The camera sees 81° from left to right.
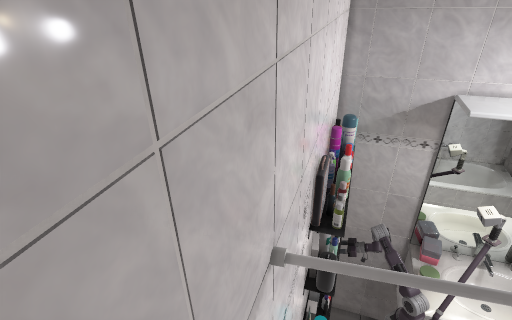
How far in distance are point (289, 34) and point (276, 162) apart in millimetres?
182

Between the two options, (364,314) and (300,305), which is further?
(364,314)

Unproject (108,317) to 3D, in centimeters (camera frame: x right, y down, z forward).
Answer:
(-7.3, 7.8, 14.8)

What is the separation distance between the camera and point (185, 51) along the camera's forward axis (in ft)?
0.585

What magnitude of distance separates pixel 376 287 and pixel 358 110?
1.432 metres

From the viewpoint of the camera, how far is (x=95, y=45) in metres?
0.118

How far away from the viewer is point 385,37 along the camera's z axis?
1.492 meters

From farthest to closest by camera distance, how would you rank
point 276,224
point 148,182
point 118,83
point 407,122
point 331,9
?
point 407,122 → point 331,9 → point 276,224 → point 148,182 → point 118,83

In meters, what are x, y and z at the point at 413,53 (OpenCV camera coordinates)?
(0.786, -0.531, 1.485)

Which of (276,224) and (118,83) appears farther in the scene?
(276,224)

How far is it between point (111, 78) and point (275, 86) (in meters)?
0.279

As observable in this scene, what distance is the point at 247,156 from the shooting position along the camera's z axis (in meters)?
0.316

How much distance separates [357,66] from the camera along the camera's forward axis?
5.241 feet

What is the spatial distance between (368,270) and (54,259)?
0.446 m

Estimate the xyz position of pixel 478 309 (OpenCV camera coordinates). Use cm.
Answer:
(127.0, 85.3, 169.9)

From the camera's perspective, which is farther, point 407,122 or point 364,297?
point 364,297

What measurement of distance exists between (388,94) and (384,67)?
0.148m

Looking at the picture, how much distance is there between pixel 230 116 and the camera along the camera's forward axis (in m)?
0.257

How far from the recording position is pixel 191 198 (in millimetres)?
212

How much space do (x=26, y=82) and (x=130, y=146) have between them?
0.178 feet

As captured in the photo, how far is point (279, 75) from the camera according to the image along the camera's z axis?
393mm

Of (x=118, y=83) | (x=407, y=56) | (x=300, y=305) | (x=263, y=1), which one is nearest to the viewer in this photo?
(x=118, y=83)

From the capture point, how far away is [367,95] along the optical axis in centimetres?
165.0
